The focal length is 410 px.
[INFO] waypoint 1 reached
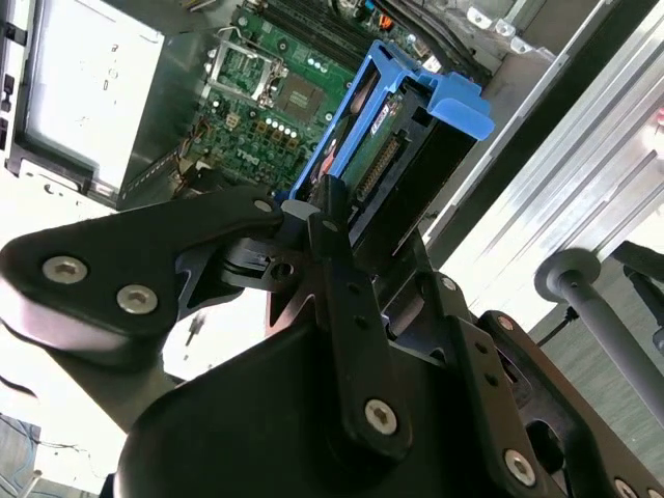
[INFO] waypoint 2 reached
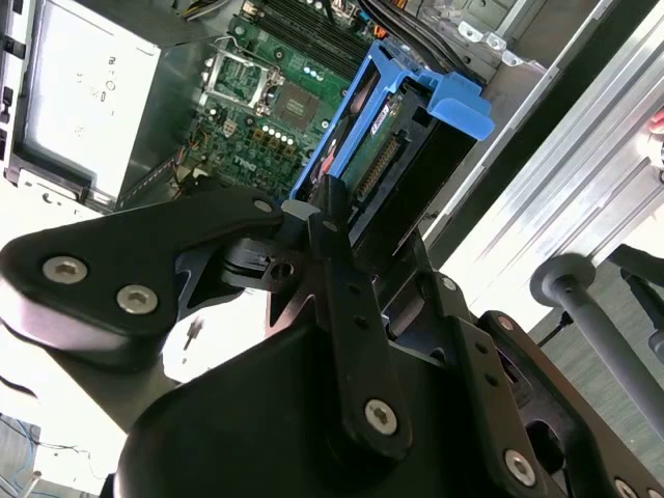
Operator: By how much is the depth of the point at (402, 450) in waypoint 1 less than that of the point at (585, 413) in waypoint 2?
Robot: 3.2 centimeters.
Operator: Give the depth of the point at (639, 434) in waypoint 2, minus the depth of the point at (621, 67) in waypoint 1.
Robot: 160.2 centimeters.
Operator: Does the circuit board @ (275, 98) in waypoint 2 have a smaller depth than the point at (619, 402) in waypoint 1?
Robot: Yes.
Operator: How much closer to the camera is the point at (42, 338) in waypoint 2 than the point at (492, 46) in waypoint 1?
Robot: 33.3 centimeters.
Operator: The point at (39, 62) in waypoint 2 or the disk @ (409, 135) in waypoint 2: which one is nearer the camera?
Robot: The disk @ (409, 135) in waypoint 2.
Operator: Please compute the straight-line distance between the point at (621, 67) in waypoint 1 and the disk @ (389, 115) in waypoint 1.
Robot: About 40.7 centimeters.
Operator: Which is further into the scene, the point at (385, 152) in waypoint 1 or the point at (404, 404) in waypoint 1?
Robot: The point at (385, 152) in waypoint 1.
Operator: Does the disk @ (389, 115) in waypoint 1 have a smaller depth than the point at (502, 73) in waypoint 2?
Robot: Yes.
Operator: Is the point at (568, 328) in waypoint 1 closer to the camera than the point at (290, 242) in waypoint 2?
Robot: No.
